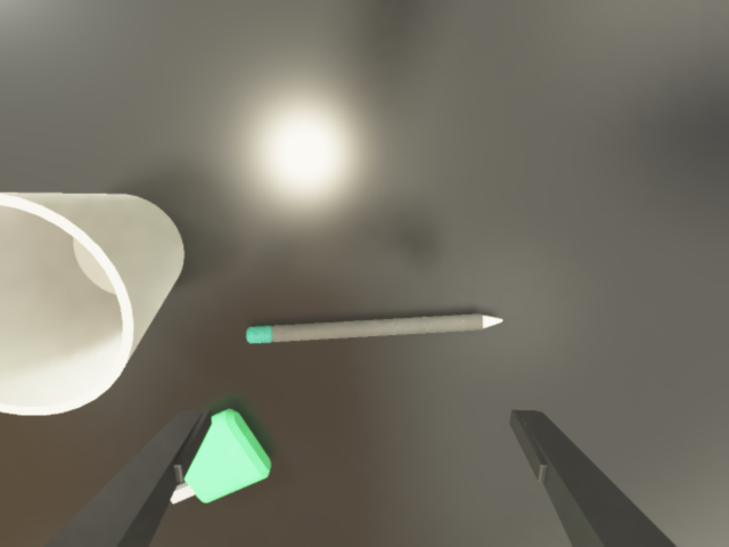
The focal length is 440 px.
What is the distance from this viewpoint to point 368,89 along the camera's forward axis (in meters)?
0.187

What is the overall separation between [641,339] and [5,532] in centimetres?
36.5

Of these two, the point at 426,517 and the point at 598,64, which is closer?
the point at 598,64

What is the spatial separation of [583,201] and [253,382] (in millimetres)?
183

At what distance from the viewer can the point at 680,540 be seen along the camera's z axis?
0.891 ft

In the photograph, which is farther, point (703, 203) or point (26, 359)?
point (703, 203)

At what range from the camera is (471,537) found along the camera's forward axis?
0.868 ft

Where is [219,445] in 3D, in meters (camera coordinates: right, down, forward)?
(-0.073, 0.086, 0.222)

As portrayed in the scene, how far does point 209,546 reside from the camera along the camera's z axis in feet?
0.851

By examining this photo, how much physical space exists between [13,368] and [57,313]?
0.104 feet

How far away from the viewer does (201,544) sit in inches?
10.19

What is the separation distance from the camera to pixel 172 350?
22.0cm

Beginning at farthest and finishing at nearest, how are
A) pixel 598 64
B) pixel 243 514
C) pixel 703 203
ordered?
pixel 243 514 → pixel 703 203 → pixel 598 64

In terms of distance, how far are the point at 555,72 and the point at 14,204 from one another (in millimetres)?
200

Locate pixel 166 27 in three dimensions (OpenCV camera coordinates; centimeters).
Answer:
(-7.9, -9.8, 17.7)

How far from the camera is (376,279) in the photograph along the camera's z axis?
213 mm

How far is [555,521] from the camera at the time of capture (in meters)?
0.263
